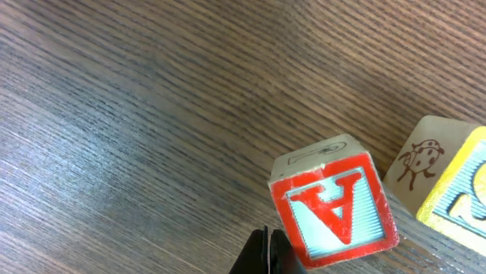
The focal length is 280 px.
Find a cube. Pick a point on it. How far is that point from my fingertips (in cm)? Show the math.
Where the fingertips would meet: at (267, 242), depth ≈ 9.5 cm
Cube: at (324, 181), depth ≈ 7.5 cm
Forward = object depth - fingertip depth = 7.5 - 9.5 = -2.0 cm
Right of the fingertips ≈ 1.6 cm
Down from the fingertips ≈ -2.4 cm
Distance = sqrt(forward^2 + right^2 + down^2) = sqrt((-2.0)^2 + 1.6^2 + (-2.4)^2) = 3.5 cm
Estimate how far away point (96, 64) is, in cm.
10.7
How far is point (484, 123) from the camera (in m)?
0.095
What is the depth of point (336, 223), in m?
0.077
